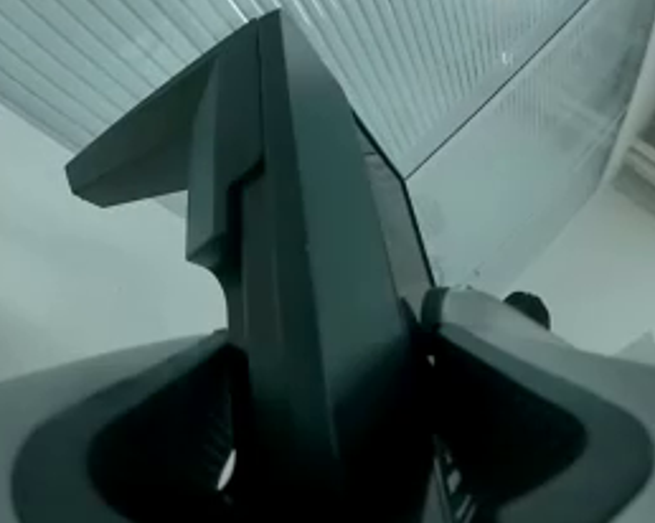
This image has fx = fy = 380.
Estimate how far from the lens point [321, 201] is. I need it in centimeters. Roughly 10.3 cm from the viewpoint.
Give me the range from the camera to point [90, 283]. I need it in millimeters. The depth is 295 mm.
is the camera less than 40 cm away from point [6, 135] yes
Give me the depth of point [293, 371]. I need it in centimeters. 9.1 cm or so.
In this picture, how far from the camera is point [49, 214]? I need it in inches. 11.2 in or so.
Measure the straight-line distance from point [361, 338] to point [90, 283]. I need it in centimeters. That's roughly 27.9 cm.
